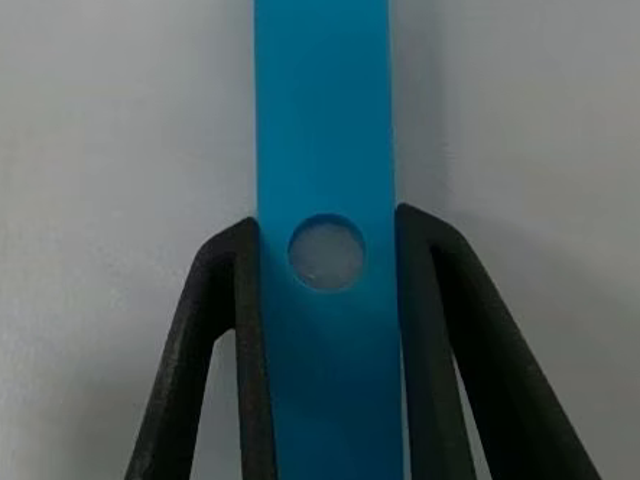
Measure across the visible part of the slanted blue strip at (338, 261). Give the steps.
Real size ≈ 1.7 cm
Endpoints: (262, 264), (395, 259)
Apparent size = √((395 - 262)² + (264 - 259)²) = 133 px
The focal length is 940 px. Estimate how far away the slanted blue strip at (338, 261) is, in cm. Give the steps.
Distance = focal length × real size / apparent size = 940 × 1.7 / 133 = 12.0 cm
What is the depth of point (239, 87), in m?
0.134
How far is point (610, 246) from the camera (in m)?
0.130
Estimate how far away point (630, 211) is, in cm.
13.0
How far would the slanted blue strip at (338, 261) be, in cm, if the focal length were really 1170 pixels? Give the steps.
Distance = focal length × real size / apparent size = 1170 × 1.7 / 133 = 15.0 cm
